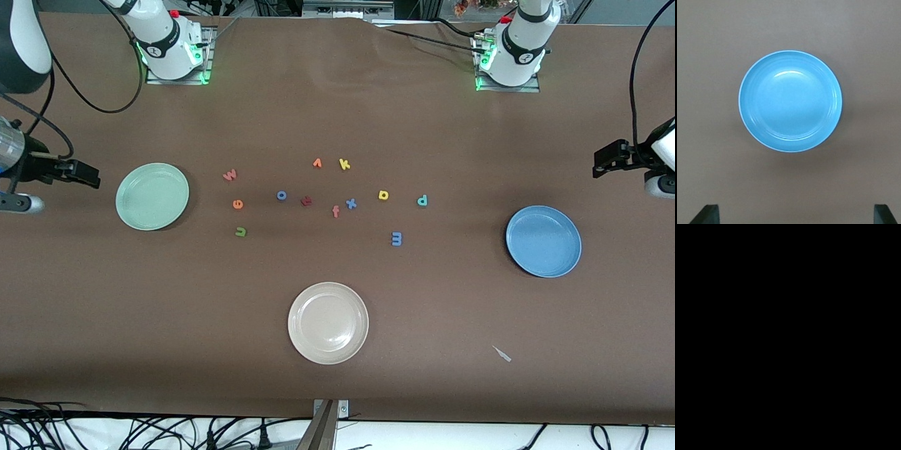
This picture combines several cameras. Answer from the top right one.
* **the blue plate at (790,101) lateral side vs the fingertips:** Left.
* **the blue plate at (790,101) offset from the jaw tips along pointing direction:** 36.0 centimeters.
